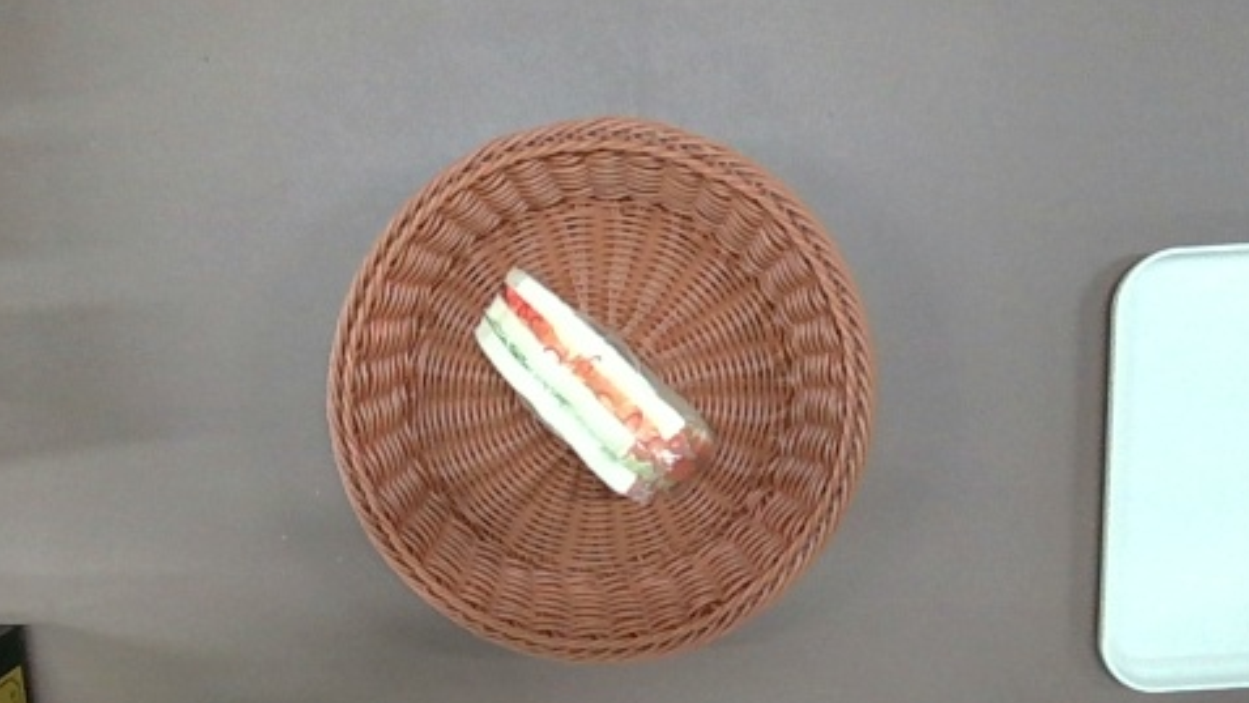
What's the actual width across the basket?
roughly 29.3 cm
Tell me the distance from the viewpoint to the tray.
roughly 59.4 cm
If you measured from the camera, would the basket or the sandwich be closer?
the sandwich
